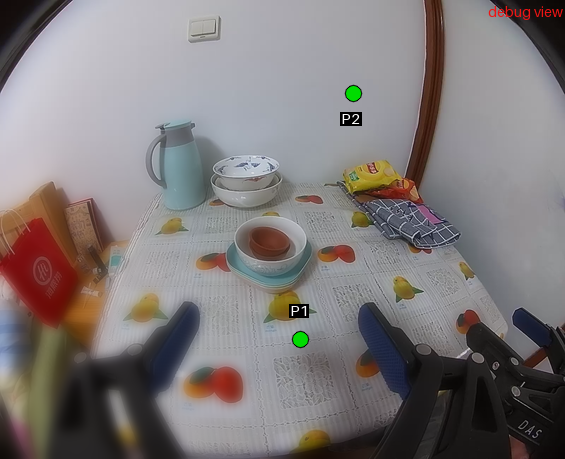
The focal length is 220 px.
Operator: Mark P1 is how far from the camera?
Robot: approx. 30.1 centimetres
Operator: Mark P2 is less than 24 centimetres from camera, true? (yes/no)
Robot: no
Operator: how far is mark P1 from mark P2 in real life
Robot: approx. 71.2 centimetres
